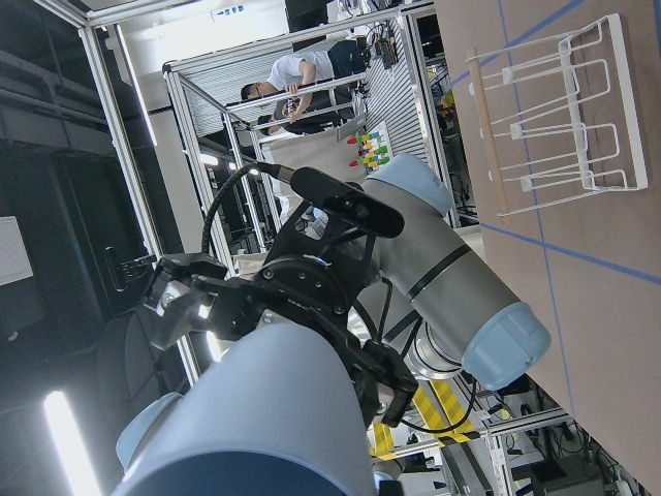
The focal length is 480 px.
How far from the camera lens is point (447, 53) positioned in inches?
50.46

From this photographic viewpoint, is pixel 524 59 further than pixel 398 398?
Yes

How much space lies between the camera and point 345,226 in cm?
35.4

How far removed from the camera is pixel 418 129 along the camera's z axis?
199.3 cm

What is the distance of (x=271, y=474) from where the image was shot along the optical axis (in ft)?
0.583

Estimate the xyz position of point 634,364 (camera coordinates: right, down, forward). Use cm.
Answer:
(48.8, 18.9, 76.2)

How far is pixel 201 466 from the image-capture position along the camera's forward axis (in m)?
0.167

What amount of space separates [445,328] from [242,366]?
28.0 centimetres

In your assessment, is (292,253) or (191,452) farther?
(292,253)

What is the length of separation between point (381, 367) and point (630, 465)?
845 mm

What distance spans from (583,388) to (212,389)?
1.011 meters

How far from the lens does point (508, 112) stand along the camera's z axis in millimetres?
994

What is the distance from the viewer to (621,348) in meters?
0.793

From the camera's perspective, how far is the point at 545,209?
93.9cm

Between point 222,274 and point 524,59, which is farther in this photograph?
point 524,59

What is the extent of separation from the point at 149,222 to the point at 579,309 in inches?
42.83

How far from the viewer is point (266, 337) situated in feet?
0.677

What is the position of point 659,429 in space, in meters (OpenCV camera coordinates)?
(0.511, 0.285, 0.737)

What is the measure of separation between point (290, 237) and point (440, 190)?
0.583 ft

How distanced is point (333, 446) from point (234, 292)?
145 mm

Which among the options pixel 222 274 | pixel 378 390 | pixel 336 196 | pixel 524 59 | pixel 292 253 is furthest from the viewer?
pixel 524 59

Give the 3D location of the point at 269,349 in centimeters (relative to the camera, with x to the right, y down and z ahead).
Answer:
(-2.5, 4.1, 19.0)

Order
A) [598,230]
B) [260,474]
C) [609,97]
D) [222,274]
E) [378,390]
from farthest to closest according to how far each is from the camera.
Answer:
[598,230] → [609,97] → [222,274] → [378,390] → [260,474]
